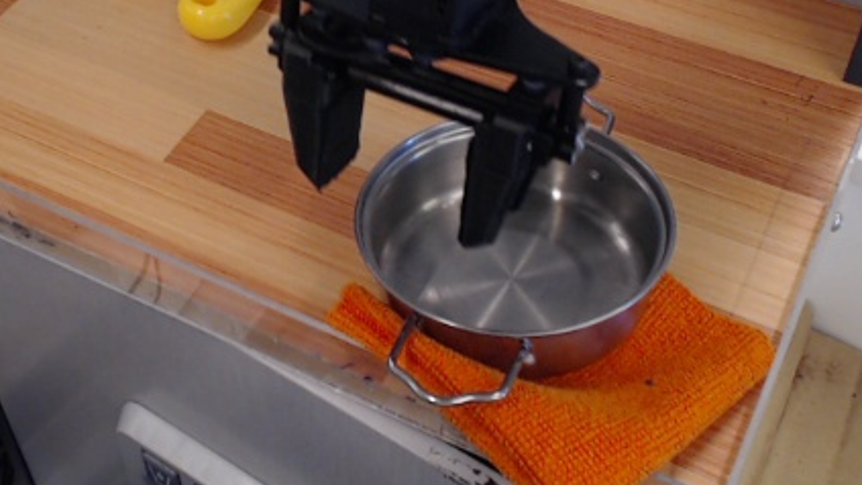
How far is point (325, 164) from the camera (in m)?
0.390
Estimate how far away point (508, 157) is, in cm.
34.5
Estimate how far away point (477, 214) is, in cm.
36.3
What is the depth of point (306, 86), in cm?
37.0
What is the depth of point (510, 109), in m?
0.344
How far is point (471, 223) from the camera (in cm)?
36.6
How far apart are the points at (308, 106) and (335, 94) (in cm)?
1.0
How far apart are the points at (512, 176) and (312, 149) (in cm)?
6.8
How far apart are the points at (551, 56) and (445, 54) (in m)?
0.029
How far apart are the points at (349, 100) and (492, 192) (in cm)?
6.0
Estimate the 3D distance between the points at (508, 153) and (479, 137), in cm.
0.9
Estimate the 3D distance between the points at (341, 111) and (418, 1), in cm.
6.1
